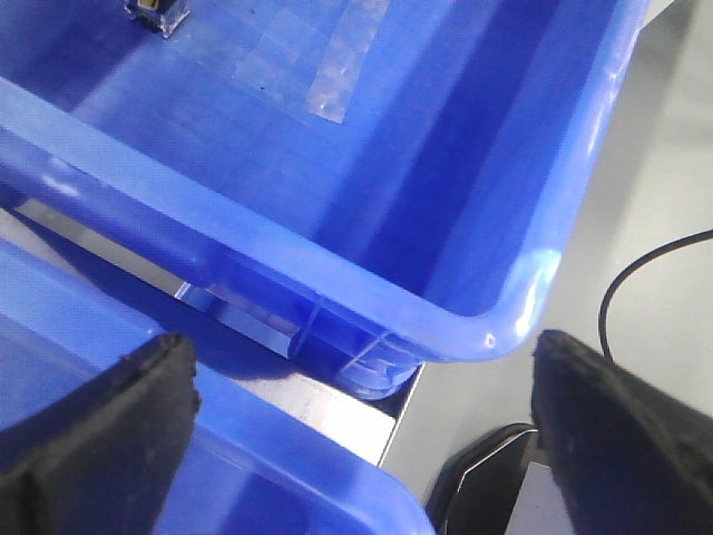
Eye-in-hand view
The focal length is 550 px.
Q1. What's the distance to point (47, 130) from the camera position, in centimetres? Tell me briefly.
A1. The estimated depth of point (47, 130) from the camera is 19.8 cm.

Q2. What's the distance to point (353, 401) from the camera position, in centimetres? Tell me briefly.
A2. The estimated depth of point (353, 401) from the camera is 32.6 cm.

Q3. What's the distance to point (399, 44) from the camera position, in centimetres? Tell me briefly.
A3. The estimated depth of point (399, 44) from the camera is 46.1 cm.

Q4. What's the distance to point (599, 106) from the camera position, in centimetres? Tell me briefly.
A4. The estimated depth of point (599, 106) from the camera is 23.4 cm.

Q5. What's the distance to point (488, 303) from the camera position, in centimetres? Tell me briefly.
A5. The estimated depth of point (488, 303) from the camera is 20.2 cm.

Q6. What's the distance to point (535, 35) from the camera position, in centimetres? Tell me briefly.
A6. The estimated depth of point (535, 35) from the camera is 48.4 cm.

